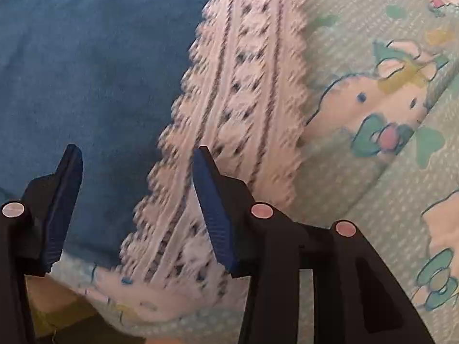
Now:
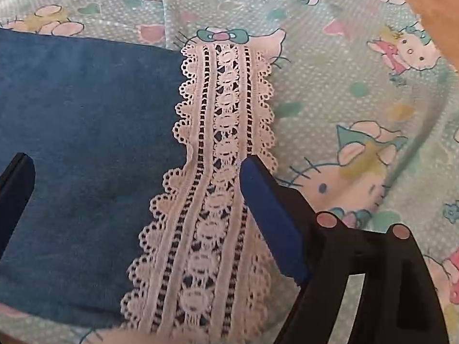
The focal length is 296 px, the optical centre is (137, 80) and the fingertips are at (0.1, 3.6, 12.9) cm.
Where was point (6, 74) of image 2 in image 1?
[40, 10]
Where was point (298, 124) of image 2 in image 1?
[334, 35]
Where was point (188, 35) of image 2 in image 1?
out of view
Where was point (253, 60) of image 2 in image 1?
out of view
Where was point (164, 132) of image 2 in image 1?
[183, 51]
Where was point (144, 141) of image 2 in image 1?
[162, 62]
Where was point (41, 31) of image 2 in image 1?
out of view
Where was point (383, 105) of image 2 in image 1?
[422, 29]
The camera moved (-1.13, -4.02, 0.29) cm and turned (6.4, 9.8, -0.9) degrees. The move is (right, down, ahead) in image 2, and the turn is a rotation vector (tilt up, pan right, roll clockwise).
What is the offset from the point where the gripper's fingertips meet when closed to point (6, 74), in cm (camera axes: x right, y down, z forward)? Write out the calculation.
Same point in image 1: (40, 10)
Lens distortion: too large to triangulate
Depth ≈ 25.4 cm
Right of the camera ≈ -12.1 cm
Down from the camera ≈ -0.6 cm
Offset = (right, down, depth) − fingertips = (-12.1, -0.6, 25.4) − (0.1, 3.6, 12.9) = (-12.2, -4.2, 12.5) cm
Between the fingers? no
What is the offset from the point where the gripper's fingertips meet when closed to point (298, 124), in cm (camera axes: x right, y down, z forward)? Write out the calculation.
Same point in image 1: (334, 35)
Lens distortion: too large to triangulate
Depth ≈ 18.8 cm
Right of the camera ≈ 11.5 cm
Down from the camera ≈ 3.2 cm
Offset = (right, down, depth) − fingertips = (11.5, 3.2, 18.8) − (0.1, 3.6, 12.9) = (11.4, -0.4, 5.9) cm
Between the fingers? no
